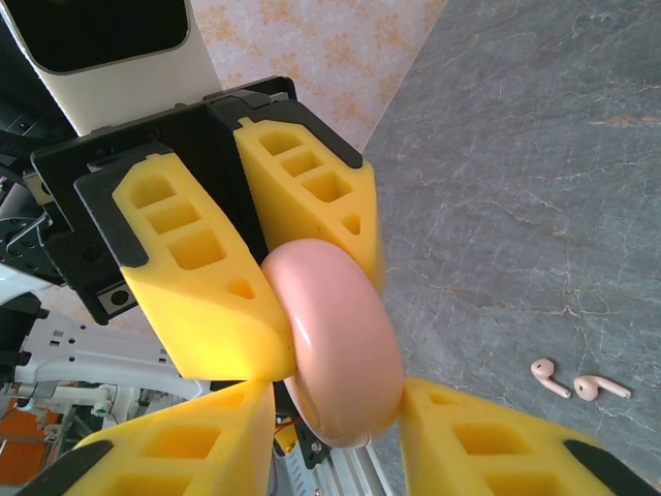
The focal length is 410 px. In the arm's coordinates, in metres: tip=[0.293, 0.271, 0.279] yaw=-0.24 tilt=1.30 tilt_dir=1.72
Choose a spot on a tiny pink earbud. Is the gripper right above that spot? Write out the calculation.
Tiny pink earbud: at (542, 369)
Where the gripper would land: (336, 396)
Error right in the image ≈ -0.071 m, after correcting for the viewing angle (in raw pixels, the point is right of the landing spot)
Error up in the image ≈ 0.081 m
Image right, in the arm's axes = (cos(yaw), sin(yaw)) = (cos(-0.24), sin(-0.24)) = (0.971, -0.238)
Image up, in the arm's axes = (-sin(yaw), cos(yaw)) = (0.238, 0.971)
Move = error right × image right + error up × image up = -0.071 × (0.971, -0.238) + 0.081 × (0.238, 0.971) = (-0.050, 0.096) m
Target = tip + move = (0.293, 0.271) + (-0.050, 0.096) = (0.243, 0.367) m
Length of the move = √((-0.050)² + 0.096²) = 0.108 m
Lined up (within 0.02 m)? 0.108 ≥ 0.02, so no
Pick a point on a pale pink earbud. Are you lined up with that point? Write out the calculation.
Pale pink earbud: at (586, 384)
Where the gripper would land: (336, 396)
Error right in the image ≈ -0.045 m, after correcting for the viewing angle (in raw pixels, the point is right of the landing spot)
Error up in the image ≈ 0.062 m
Image right, in the arm's axes = (cos(yaw), sin(yaw)) = (cos(-0.24), sin(-0.24)) = (0.971, -0.238)
Image up, in the arm's axes = (-sin(yaw), cos(yaw)) = (0.238, 0.971)
Move = error right × image right + error up × image up = -0.045 × (0.971, -0.238) + 0.062 × (0.238, 0.971) = (-0.029, 0.071) m
Target = tip + move = (0.293, 0.271) + (-0.029, 0.071) = (0.264, 0.342) m
Length of the move = √((-0.029)² + 0.071²) = 0.077 m
Lined up (within 0.02 m)? 0.077 ≥ 0.02, so no
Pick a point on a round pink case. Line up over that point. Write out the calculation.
Round pink case: at (345, 388)
Where the gripper would land: (336, 396)
Error right in the image ≈ 0.015 m
Error up in the image ≈ -0.003 m
Image right, in the arm's axes = (cos(yaw), sin(yaw)) = (cos(-0.24), sin(-0.24)) = (0.971, -0.238)
Image up, in the arm's axes = (-sin(yaw), cos(yaw)) = (0.238, 0.971)
Move = error right × image right + error up × image up = 0.015 × (0.971, -0.238) + (-0.003) × (0.238, 0.971) = (0.014, -0.006) m
Target = tip + move = (0.293, 0.271) + (0.014, -0.006) = (0.307, 0.265) m
Length of the move = √(0.014² + (-0.006)²) = 0.015 m
Lined up before the move (within 0.02 m)? 0.015 < 0.02, so yes
